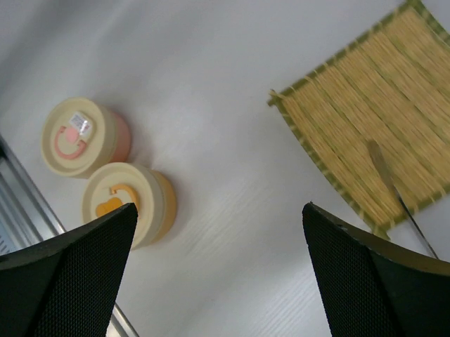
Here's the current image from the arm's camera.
How far ahead of the fingertips is the pink handle, measured along the gripper's pointing direction? Around 0.192 metres to go.
If I wanted my jaws lined up with the pink handle, how far would I slide sideways? Something like 0.193 metres to the left.
